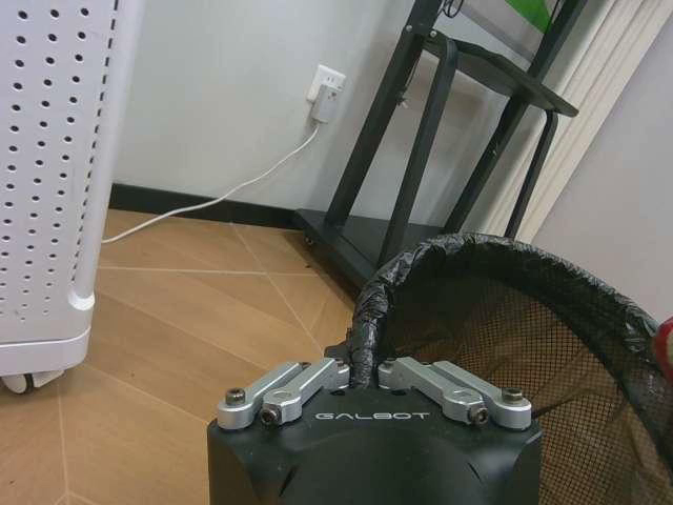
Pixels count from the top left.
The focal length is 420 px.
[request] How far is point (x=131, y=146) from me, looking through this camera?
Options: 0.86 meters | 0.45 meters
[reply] 0.86 meters
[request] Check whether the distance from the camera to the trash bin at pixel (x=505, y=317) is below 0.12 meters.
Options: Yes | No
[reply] No
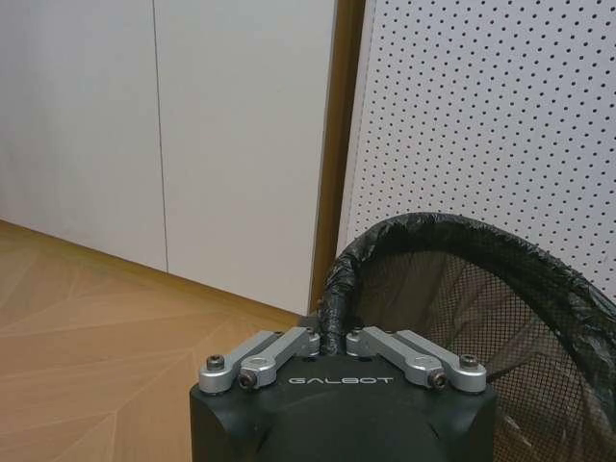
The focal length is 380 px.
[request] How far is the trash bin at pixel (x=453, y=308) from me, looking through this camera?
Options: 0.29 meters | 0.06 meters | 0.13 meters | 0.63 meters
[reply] 0.29 meters
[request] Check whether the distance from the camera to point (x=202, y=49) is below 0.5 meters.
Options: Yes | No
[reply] No
